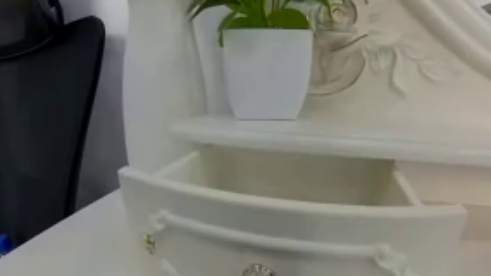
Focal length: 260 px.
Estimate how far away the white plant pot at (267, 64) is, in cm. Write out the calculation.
Real size ≈ 6.0 cm
Edges: (226, 74), (309, 74)
Size in the image = 309 - 226 = 83 px
Distance = focal length × real size / size in the image = 260 × 6.0 / 83 = 18.8 cm
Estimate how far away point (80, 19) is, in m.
0.355
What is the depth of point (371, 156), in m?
0.147
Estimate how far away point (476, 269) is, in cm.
16.4
